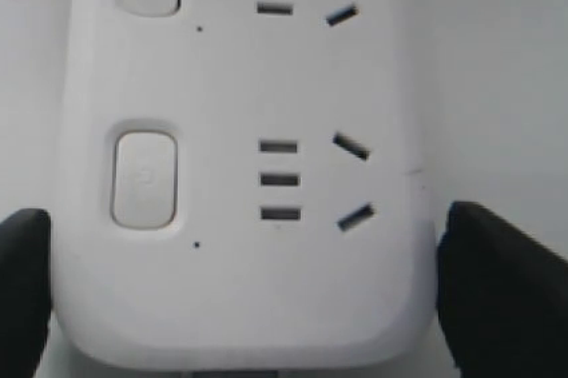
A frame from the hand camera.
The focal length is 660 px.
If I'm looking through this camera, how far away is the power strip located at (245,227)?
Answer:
About 11.7cm
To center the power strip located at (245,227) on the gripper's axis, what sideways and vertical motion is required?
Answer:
Left: 0.1cm; up: 1.0cm
